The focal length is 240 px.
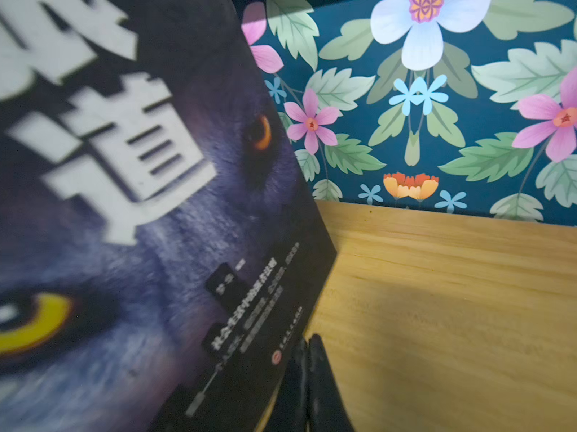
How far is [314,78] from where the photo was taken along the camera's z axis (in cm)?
26.5

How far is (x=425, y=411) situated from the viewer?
111 millimetres

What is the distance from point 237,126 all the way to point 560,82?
10.18 inches

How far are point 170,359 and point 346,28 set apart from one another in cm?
27.0

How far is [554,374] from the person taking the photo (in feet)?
0.351

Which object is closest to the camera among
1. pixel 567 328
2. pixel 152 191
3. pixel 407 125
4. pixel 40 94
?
pixel 40 94

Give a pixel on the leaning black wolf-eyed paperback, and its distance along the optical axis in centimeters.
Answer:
(112,224), 8.6 centimeters

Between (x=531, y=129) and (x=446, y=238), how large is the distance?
0.140 meters

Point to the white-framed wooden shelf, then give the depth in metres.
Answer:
(469, 317), 0.134 metres

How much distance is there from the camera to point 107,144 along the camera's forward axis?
85mm

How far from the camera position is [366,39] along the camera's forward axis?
0.221 metres

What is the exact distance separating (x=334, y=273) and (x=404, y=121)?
17.7 centimetres

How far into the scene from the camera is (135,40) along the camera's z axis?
0.089 m

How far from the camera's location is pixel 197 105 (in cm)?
10.7

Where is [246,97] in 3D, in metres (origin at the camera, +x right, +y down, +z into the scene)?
(-0.021, -0.057, 0.125)

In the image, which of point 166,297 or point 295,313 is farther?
point 295,313

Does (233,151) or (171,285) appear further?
(233,151)

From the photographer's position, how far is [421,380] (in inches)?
4.72

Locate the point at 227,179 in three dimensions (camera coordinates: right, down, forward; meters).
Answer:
(-0.028, -0.016, 0.118)
